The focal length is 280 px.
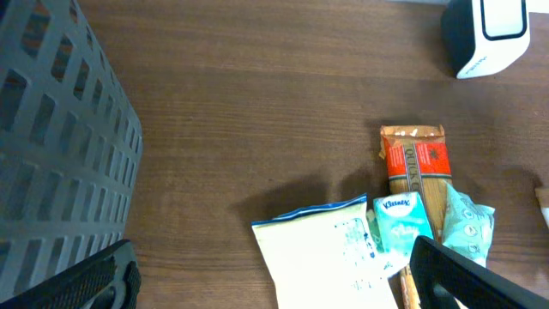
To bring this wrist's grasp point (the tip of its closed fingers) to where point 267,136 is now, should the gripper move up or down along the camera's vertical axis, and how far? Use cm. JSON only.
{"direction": "up", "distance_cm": 6.0}

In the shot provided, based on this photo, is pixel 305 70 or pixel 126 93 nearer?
pixel 126 93

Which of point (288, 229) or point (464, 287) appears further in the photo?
point (288, 229)

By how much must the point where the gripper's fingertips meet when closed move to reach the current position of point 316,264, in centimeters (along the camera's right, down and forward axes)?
(4.7, 8.8, 21.5)

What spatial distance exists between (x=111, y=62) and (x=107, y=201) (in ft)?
0.746

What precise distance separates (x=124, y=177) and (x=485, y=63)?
0.512 metres

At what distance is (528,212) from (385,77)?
282mm

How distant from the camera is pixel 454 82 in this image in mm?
440

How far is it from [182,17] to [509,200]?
55.1 centimetres

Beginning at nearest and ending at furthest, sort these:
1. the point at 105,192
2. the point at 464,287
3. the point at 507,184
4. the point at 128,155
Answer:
the point at 464,287 < the point at 105,192 < the point at 128,155 < the point at 507,184

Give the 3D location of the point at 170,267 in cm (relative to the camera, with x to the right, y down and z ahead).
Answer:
(-12.4, 13.2, 32.7)

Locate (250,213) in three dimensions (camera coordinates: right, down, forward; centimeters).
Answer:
(-3.1, 7.3, 35.4)

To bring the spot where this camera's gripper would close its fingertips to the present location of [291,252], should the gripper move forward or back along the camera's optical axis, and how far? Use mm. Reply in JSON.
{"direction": "forward", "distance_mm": 216}

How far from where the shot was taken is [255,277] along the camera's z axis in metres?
0.334

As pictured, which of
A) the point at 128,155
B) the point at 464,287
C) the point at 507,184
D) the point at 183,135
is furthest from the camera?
the point at 507,184

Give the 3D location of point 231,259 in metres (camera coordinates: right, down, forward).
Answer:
(-0.053, 0.126, 0.337)

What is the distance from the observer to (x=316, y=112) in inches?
15.80

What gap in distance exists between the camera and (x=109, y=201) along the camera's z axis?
0.262 m

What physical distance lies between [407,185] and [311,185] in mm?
121

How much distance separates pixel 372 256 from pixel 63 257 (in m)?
0.292

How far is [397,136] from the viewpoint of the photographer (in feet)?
1.230

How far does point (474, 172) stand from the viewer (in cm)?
40.3

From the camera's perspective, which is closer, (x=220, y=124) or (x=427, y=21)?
(x=220, y=124)

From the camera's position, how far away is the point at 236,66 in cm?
40.6

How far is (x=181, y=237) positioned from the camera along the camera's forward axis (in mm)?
338

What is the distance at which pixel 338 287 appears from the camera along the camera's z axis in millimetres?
309

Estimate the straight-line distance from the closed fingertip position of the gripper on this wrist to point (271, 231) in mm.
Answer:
224
